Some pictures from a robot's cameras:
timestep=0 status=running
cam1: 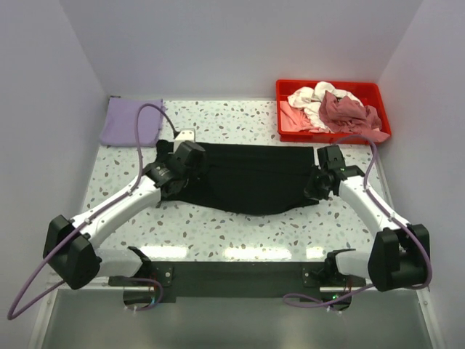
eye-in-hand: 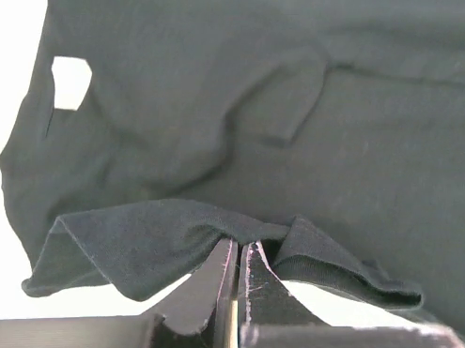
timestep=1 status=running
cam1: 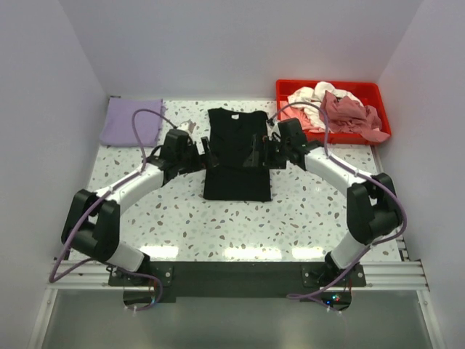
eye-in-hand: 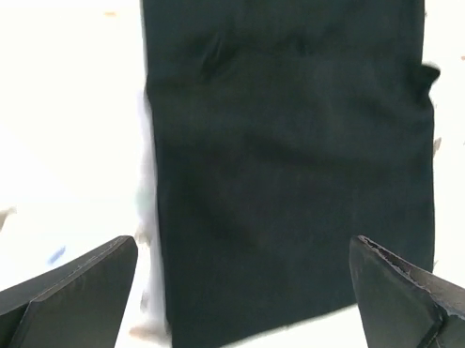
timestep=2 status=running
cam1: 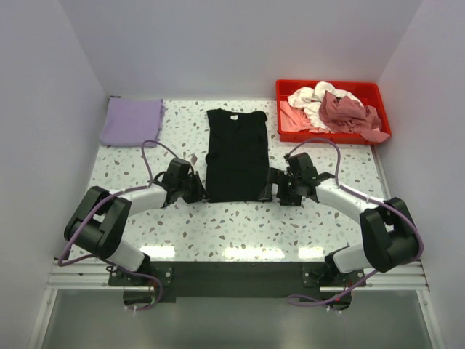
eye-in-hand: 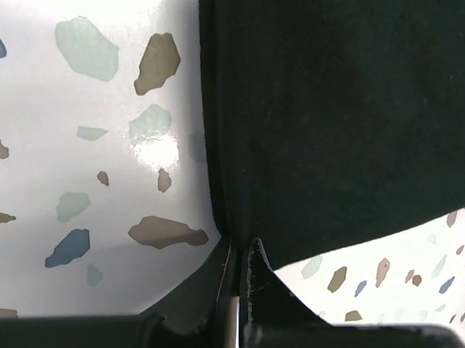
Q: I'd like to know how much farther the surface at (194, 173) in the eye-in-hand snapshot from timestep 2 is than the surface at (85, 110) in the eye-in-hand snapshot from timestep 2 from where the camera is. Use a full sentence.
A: With the surface at (85, 110) in the eye-in-hand snapshot from timestep 2 set to zero depth, the surface at (194, 173) in the eye-in-hand snapshot from timestep 2 sits at 0.9 in.
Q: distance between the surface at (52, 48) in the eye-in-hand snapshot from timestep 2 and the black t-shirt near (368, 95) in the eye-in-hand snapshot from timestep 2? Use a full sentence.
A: In the real scene, the surface at (52, 48) in the eye-in-hand snapshot from timestep 2 and the black t-shirt near (368, 95) in the eye-in-hand snapshot from timestep 2 are separated by 4.6 in, point to point.
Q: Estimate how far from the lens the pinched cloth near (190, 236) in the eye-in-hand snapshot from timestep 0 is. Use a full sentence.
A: From the lens, the pinched cloth near (190, 236) in the eye-in-hand snapshot from timestep 0 is about 7.2 in away.
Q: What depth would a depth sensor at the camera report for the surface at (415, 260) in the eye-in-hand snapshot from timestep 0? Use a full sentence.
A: From where the picture was taken, the surface at (415, 260) in the eye-in-hand snapshot from timestep 0 is about 10.9 in away.
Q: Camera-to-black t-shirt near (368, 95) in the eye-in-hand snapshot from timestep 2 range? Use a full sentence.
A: The scene depth at the black t-shirt near (368, 95) in the eye-in-hand snapshot from timestep 2 is 6.0 in.
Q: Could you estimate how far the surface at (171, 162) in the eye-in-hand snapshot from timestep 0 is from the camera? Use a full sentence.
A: From the lens, the surface at (171, 162) in the eye-in-hand snapshot from timestep 0 is about 11.5 in away.
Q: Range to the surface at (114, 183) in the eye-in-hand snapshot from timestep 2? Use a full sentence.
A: From where the picture was taken, the surface at (114, 183) in the eye-in-hand snapshot from timestep 2 is about 4.8 in away.
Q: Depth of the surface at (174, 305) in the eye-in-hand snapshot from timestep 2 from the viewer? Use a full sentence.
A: The distance between the lens and the surface at (174, 305) in the eye-in-hand snapshot from timestep 2 is 3.2 in.
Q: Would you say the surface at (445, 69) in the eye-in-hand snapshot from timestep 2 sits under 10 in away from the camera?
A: Yep
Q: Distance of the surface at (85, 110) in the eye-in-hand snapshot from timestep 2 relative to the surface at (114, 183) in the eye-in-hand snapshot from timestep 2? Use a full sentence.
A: As the crow flies, the surface at (114, 183) in the eye-in-hand snapshot from timestep 2 to the surface at (85, 110) in the eye-in-hand snapshot from timestep 2 is 1.0 in.
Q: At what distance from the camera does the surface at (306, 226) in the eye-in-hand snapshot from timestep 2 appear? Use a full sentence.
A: From the lens, the surface at (306, 226) in the eye-in-hand snapshot from timestep 2 is about 6.3 in away.
